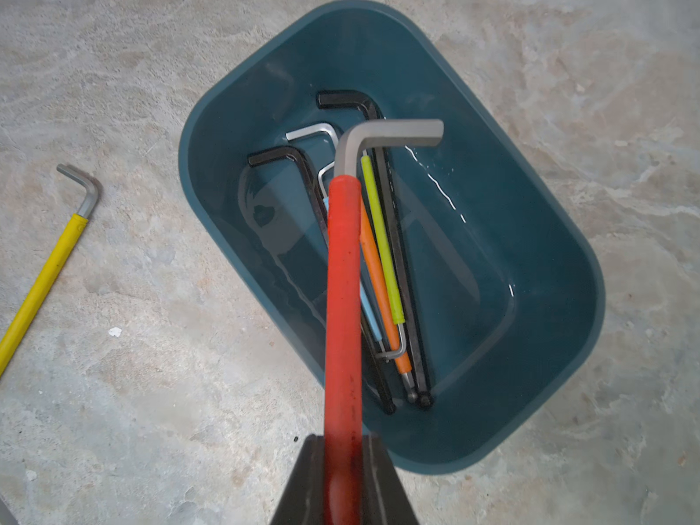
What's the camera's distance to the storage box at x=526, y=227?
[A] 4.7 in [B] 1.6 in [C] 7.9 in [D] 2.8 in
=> C
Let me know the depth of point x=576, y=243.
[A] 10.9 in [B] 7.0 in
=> B
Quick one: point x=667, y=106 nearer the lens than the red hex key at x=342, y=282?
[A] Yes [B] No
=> B
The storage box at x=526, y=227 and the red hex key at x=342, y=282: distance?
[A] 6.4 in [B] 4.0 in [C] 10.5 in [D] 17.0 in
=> A
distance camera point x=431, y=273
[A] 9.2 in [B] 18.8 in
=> A
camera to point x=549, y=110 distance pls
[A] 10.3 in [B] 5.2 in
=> A
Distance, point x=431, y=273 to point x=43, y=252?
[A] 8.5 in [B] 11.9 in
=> B
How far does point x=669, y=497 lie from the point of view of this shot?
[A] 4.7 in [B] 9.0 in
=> B
